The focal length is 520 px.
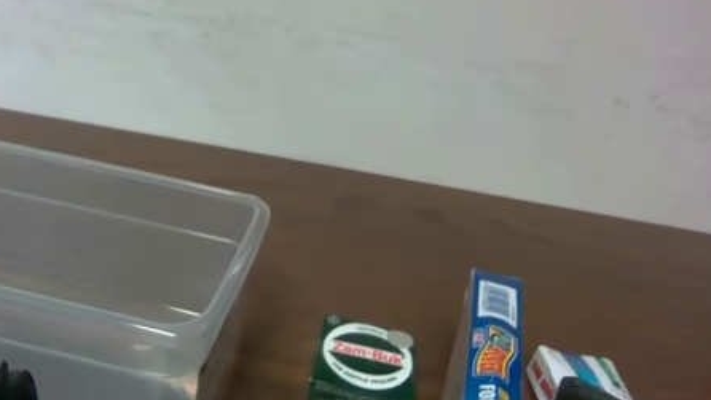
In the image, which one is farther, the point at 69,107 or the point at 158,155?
the point at 69,107

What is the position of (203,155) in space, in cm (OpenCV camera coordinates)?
(-17.5, -5.1, 57.7)

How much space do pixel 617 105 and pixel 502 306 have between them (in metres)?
0.422

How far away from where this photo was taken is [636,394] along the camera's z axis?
1.232ft

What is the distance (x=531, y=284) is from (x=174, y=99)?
1.411ft

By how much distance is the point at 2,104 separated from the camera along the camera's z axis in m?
0.595

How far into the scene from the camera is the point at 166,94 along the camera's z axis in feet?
1.929

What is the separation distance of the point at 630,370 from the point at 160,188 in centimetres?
35.8

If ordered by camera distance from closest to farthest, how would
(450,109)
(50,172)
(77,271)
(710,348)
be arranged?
(50,172)
(77,271)
(710,348)
(450,109)

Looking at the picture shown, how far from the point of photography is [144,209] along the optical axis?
31.3 cm

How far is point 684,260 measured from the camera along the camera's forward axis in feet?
1.910

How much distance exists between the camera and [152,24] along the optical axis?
0.554 meters

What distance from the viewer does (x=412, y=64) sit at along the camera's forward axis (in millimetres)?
572

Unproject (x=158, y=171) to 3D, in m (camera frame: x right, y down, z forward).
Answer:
(-0.207, -0.030, 0.524)

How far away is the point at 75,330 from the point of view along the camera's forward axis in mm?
203

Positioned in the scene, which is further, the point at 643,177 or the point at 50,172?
the point at 643,177

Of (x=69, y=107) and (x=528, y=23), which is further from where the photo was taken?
(x=69, y=107)

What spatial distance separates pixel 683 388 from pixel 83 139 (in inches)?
23.54

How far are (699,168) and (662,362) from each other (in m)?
0.295

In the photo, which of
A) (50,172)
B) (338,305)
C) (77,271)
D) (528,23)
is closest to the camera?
(50,172)

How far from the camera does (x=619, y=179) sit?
0.626 m

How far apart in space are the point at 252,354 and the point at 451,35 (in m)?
0.391

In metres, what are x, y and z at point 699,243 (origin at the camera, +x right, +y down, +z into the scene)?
(0.386, 0.050, 0.633)
